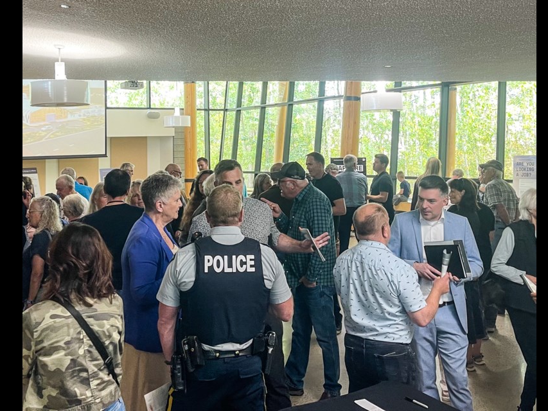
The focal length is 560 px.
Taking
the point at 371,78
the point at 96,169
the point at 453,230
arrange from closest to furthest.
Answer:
1. the point at 453,230
2. the point at 371,78
3. the point at 96,169

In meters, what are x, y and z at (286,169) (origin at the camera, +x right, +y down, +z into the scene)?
(0.10, -0.26, 4.17)

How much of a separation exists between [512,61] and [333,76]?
1866mm

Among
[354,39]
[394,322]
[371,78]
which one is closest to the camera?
[394,322]

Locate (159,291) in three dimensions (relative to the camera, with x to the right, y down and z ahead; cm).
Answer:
(-53, 40, 259)

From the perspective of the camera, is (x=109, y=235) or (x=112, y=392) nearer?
(x=112, y=392)

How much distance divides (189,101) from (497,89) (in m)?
8.47

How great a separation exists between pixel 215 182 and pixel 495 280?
6.30ft

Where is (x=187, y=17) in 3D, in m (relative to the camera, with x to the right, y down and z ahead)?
(-0.50, -1.09, 3.27)

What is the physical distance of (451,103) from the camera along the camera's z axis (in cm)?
1101

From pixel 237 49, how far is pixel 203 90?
14.4 meters

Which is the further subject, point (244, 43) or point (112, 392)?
point (244, 43)

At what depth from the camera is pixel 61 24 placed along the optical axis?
3.49 metres

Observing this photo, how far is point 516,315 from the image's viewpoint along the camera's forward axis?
10.9 ft

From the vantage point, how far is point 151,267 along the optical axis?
2.91 m

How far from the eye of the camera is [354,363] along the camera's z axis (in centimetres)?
287

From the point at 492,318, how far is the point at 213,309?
3.97 m

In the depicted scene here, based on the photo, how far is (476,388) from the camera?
4.14m

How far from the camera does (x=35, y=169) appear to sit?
30.2ft

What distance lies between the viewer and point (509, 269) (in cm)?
331

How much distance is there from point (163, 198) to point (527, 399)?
2.49 meters

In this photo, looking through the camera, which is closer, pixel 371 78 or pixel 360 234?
pixel 360 234

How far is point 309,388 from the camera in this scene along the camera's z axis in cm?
419
